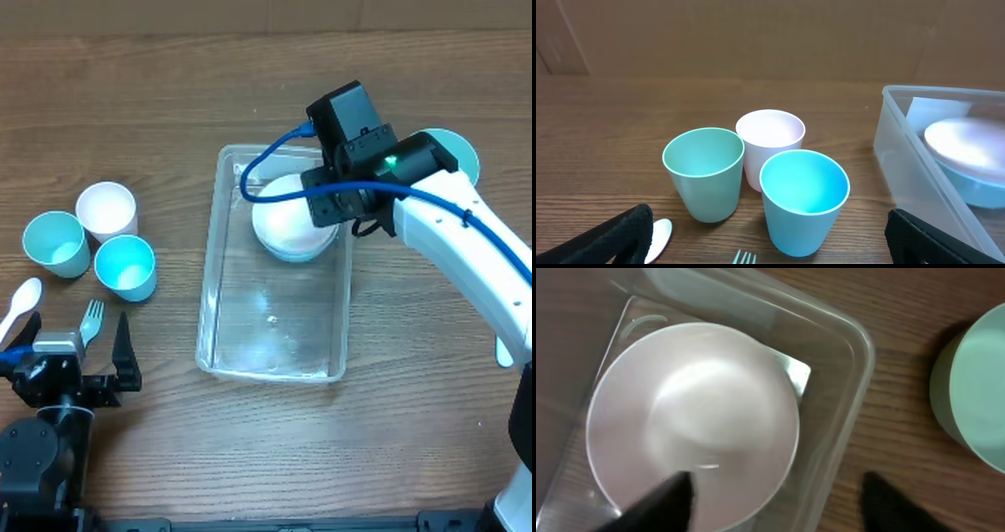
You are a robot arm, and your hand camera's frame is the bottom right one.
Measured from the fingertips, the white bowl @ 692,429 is 0.09 meters away.
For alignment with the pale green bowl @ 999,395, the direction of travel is right.
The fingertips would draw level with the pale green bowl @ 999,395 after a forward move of 0.13 meters.
